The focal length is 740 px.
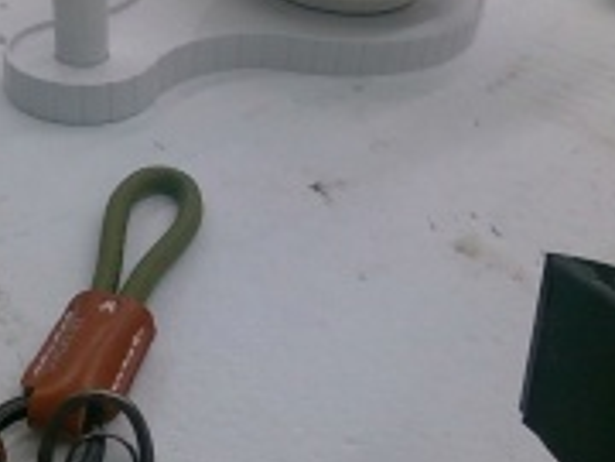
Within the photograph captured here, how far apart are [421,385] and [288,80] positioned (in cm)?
16.1

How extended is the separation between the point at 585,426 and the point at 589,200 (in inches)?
7.62

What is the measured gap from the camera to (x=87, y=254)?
0.210m

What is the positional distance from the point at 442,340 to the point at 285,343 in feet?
0.145

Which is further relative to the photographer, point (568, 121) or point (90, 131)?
point (568, 121)

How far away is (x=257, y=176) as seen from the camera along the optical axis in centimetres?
25.7

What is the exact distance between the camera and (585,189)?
0.284m

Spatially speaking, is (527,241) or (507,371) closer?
(507,371)

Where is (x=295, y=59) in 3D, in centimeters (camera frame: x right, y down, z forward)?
(-0.6, -7.1, 31.9)

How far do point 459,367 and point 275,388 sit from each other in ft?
0.168

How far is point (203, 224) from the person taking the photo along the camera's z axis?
0.758 feet

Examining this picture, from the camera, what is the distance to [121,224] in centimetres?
21.8

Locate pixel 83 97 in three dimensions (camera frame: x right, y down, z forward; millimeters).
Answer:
(-80, -48, 260)

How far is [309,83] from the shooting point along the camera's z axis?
0.314 metres

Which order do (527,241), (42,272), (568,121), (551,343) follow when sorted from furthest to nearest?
(568,121) → (527,241) → (42,272) → (551,343)

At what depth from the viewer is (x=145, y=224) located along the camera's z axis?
0.742ft

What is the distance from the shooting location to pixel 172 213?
9.15 inches

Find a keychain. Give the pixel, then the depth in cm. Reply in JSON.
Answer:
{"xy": [66, 446], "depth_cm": 15.7}
